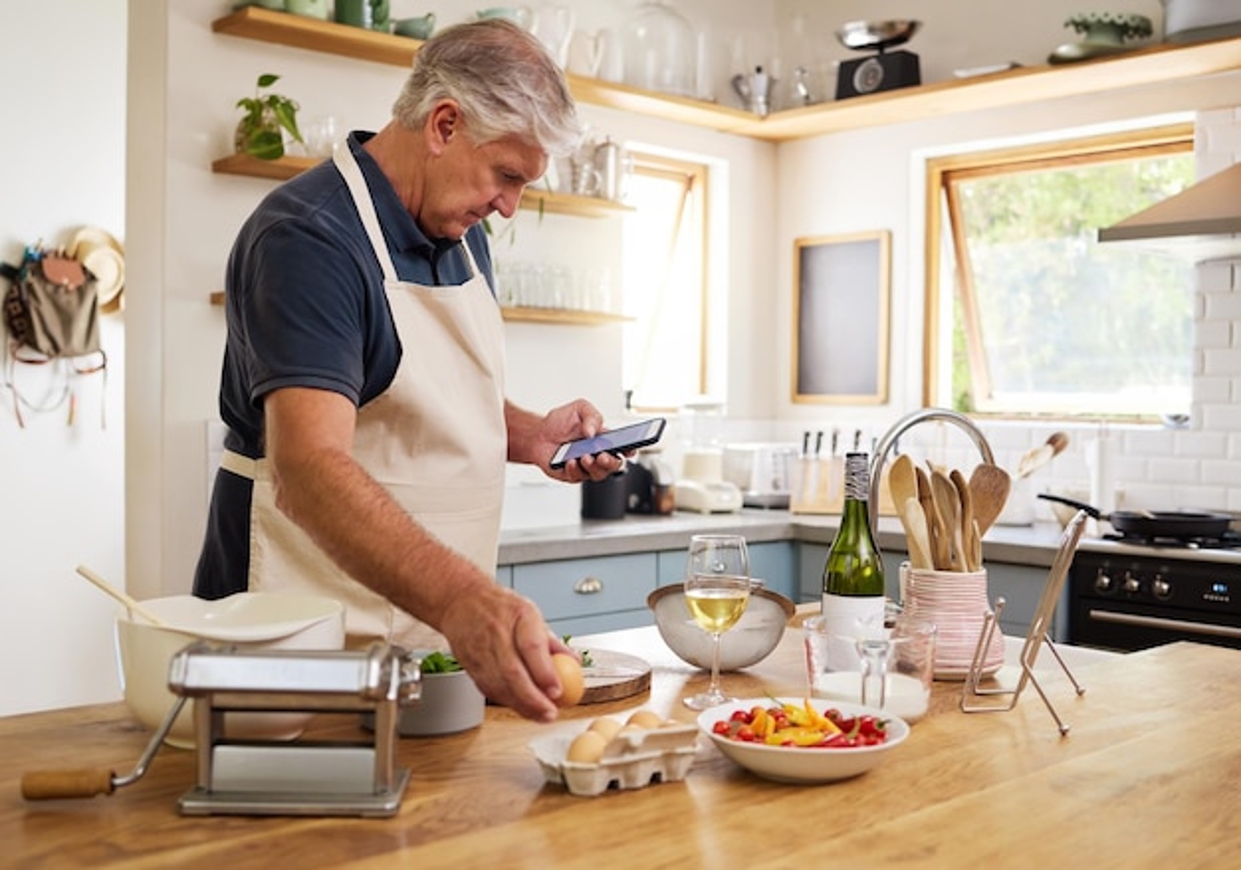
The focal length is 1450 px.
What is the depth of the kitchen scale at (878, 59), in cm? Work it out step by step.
Edges: (836, 68), (921, 68)
Physical size ~ 30.0 cm
Apparent size = 921 - 836 = 85 px
Depth = focal length * physical size / apparent size = 1450 * 30.0 / 85 = 511.8 cm
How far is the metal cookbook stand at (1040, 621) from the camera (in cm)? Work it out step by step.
Edges: (1083, 511), (1039, 698)
Physical size ~ 27.9 cm
Apparent size = sqrt((1083 - 1039)**2 + (698 - 511)**2) = 192 px
Depth = focal length * physical size / apparent size = 1450 * 27.9 / 192 = 210.7 cm
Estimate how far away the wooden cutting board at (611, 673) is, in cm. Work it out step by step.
Edges: (584, 676), (652, 676)
Physical size ~ 9.9 cm
Apparent size = 652 - 584 = 68 px
Depth = focal length * physical size / apparent size = 1450 * 9.9 / 68 = 211.1 cm
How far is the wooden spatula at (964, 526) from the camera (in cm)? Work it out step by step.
Edges: (958, 470), (974, 569)
Physical size ~ 16.1 cm
Apparent size = sqrt((974 - 958)**2 + (569 - 470)**2) = 100 px
Depth = focal length * physical size / apparent size = 1450 * 16.1 / 100 = 233.5 cm
